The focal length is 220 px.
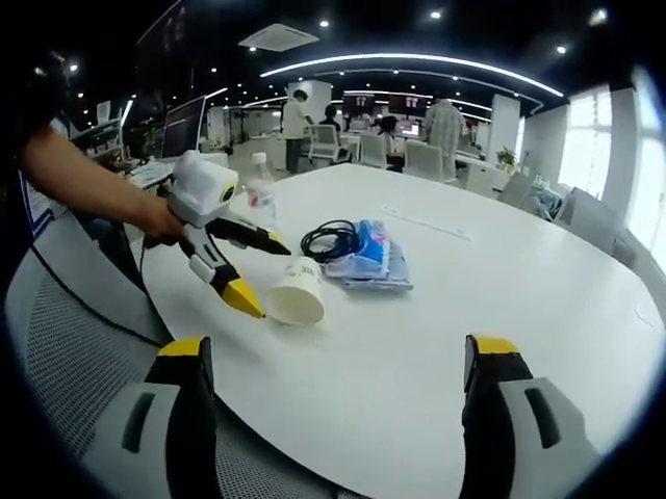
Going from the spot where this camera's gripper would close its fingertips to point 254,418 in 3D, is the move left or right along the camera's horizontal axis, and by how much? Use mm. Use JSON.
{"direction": "left", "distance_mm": 94}

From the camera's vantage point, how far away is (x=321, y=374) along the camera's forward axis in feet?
0.699

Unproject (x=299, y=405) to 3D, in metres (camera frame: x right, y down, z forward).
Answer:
(-0.039, 0.163, 0.178)

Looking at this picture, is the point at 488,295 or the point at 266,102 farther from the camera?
the point at 266,102

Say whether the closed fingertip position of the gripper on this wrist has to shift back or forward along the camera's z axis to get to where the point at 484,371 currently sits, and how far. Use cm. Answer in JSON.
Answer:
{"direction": "back", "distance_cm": 6.3}

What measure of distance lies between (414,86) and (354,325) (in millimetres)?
6424

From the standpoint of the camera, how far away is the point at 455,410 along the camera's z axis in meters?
0.163

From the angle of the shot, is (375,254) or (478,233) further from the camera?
(478,233)

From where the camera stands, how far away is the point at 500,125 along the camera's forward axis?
3612 mm

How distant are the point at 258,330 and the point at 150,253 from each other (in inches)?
14.73

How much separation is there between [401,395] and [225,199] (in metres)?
0.301

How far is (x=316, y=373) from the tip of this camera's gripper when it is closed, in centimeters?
12.8

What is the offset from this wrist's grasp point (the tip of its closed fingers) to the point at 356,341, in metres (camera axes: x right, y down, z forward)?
(0.012, 0.065, 0.128)

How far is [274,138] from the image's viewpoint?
4134 millimetres

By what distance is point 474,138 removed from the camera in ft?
14.448

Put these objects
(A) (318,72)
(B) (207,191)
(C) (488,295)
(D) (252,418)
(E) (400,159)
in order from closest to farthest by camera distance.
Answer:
(D) (252,418) < (B) (207,191) < (C) (488,295) < (E) (400,159) < (A) (318,72)

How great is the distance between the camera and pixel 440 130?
7.189 feet

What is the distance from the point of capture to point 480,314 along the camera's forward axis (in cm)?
28.7

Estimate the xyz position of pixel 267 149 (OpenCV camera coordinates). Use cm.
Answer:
(-156.8, -218.2, 446.5)

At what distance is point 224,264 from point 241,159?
5598 millimetres

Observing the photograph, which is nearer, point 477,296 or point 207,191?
point 207,191

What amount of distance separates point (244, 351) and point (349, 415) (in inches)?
5.66

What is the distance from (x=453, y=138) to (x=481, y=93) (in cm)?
386.9

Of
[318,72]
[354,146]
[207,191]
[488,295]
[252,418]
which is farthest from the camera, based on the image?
[318,72]

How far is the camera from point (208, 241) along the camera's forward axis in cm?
21.6

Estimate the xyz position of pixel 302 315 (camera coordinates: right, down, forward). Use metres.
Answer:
(-0.044, 0.089, 0.267)

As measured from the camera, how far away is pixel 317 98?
4949 millimetres
